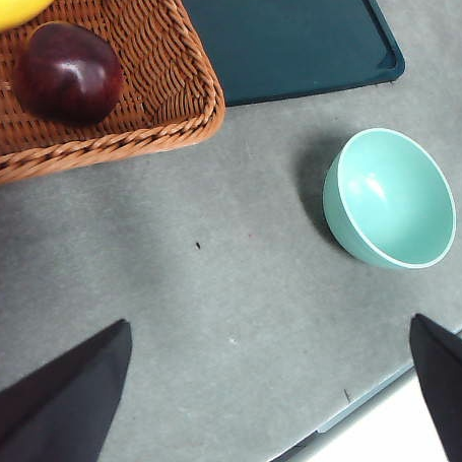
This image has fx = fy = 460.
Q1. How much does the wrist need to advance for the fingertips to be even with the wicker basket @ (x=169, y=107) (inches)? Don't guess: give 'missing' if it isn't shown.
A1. Approx. 9.1 in

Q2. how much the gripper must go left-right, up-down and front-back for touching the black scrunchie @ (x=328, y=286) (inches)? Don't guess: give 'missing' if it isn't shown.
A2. missing

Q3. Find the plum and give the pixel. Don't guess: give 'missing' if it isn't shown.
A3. (x=68, y=73)

